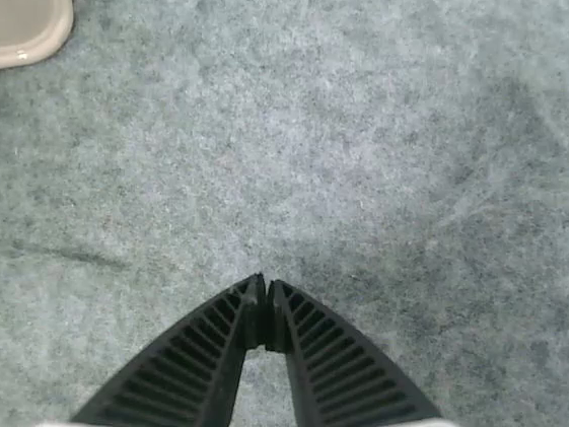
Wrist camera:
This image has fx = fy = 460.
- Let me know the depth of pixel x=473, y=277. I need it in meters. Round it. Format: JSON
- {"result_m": 0.15}
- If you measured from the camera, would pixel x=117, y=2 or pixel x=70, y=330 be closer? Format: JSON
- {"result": "pixel x=70, y=330"}
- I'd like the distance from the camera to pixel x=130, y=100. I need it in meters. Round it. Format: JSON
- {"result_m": 0.17}
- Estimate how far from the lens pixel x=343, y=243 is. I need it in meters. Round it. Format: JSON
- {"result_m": 0.16}
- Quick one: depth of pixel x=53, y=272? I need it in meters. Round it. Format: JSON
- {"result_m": 0.16}
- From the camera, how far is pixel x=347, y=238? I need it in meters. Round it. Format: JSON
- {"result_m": 0.16}
